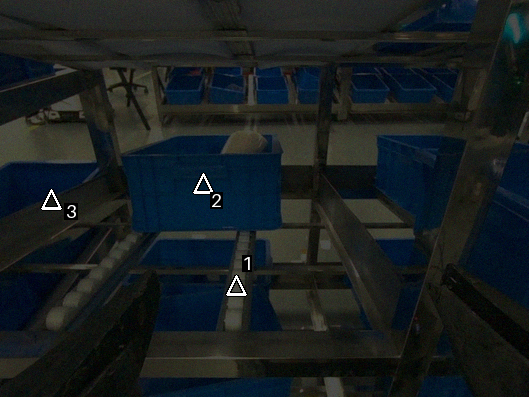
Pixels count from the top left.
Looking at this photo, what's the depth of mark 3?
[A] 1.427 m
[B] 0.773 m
[B] 0.773 m
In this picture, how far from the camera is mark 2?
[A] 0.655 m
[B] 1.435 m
[A] 0.655 m
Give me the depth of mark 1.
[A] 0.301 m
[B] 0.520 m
[B] 0.520 m
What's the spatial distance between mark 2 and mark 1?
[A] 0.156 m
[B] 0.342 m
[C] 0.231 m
[C] 0.231 m
